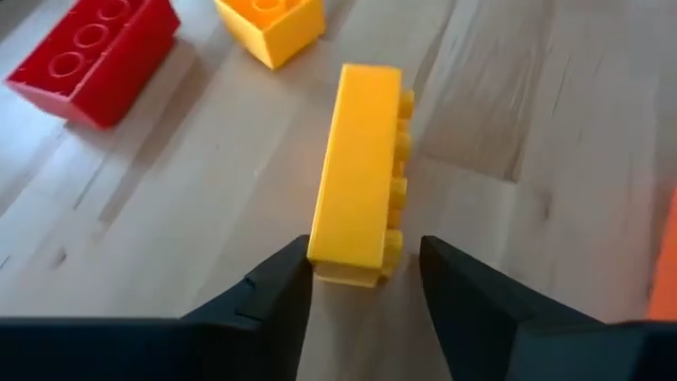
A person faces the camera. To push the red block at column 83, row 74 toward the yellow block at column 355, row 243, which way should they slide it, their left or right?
left
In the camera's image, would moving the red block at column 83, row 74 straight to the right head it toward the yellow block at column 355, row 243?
yes
